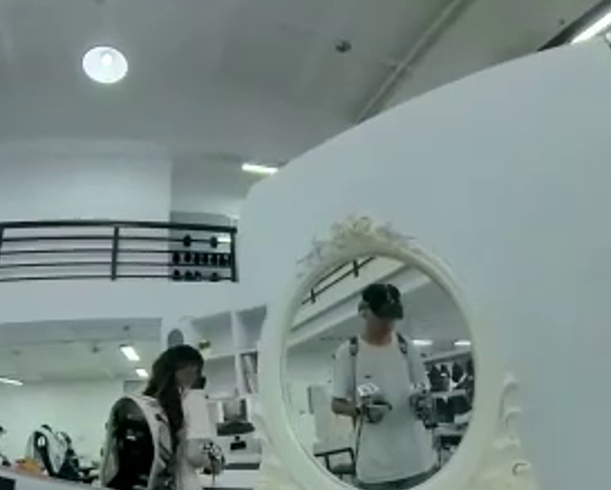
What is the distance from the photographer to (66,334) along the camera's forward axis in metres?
3.797

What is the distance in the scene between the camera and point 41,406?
4.382 meters

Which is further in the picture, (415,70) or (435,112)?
(415,70)

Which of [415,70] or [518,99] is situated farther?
[415,70]

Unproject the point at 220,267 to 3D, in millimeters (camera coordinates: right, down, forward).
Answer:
(-1132, 271, 4507)

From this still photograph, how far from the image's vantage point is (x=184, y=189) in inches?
213.05

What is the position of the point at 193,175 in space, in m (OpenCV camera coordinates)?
(-1.752, -1.141, 5.453)

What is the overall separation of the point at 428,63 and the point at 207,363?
5.145 metres

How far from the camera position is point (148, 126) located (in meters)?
4.880

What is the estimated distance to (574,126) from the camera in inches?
32.21

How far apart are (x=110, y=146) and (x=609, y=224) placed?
220.56 inches

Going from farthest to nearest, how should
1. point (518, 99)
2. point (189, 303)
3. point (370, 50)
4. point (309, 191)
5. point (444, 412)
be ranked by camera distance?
point (370, 50) → point (189, 303) → point (309, 191) → point (518, 99) → point (444, 412)

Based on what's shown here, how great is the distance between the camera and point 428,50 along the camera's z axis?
4771 mm

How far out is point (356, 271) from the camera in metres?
0.832

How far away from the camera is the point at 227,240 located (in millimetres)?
4882

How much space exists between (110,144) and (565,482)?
19.091ft

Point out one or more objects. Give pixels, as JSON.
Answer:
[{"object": "mirror", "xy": [386, 388]}]

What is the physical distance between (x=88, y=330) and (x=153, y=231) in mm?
1535
